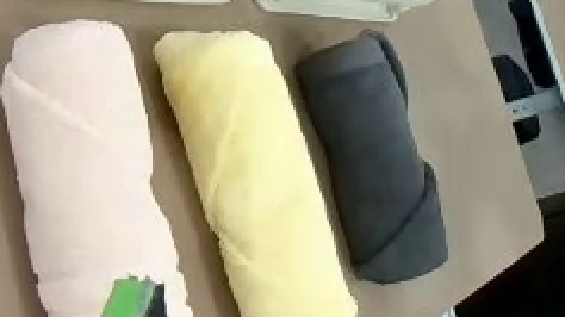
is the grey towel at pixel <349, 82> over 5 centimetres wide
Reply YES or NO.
YES.
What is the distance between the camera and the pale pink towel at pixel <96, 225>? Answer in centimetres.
41.0 centimetres or so.
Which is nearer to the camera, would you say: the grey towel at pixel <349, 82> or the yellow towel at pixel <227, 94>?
The nearer one is the yellow towel.
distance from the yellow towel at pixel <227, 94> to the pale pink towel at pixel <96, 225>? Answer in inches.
The distance is about 6.2 inches.
